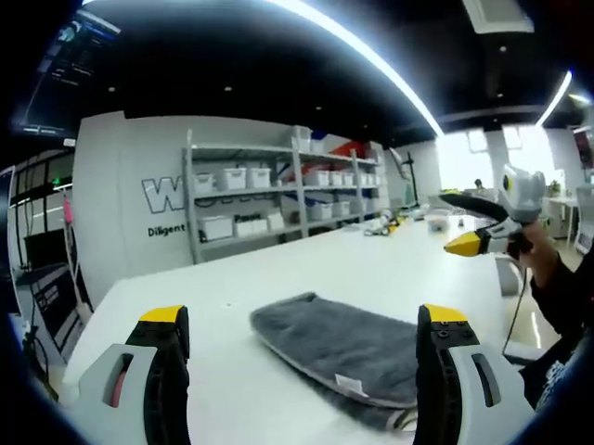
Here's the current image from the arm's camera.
Input: The white table near (x=232, y=287) from pixel (x=339, y=346), distance? I need it in centimetres. Round it. Tell me briefly.
Output: Roughly 45 cm in a straight line.
Input: Distance from camera to pixel (x=258, y=355): does it exceed 66 cm?
Output: nope
Input: For this image, determine the depth of the white table near (x=232, y=287). I need it in centimetres. Round it. Tell me briefly.
Output: 61 cm from the camera.
Input: Out of the dark grey towel near (x=343, y=348) and pixel (x=158, y=218), which one is the farther away? Tell me briefly.
Output: Pixel (x=158, y=218) is the more distant one.
Input: What's the camera's distance to pixel (x=339, y=346)? I need it in centimetres. Round it. Tell me briefly.
Output: I'd estimate 28 cm.
Input: depth of pixel (x=368, y=294)
I need it in centimetres. Round it. Tell me briefly.
Output: About 46 cm from the camera.
